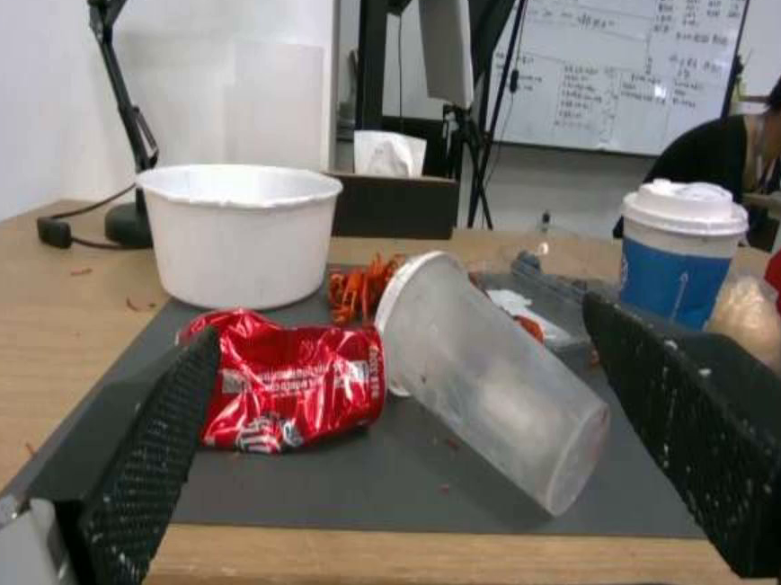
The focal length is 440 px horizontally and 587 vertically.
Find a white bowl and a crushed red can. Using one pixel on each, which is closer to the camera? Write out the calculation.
White bowl: pixel (242, 233), depth ≈ 40.9 cm
Crushed red can: pixel (290, 394), depth ≈ 27.8 cm
Comparison: 27.8 < 40.9
Closer: crushed red can
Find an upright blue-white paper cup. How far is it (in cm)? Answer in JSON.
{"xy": [676, 250], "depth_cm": 33.6}
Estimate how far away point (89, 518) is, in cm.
6.5
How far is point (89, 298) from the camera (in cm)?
45.9
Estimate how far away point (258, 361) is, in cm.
28.1
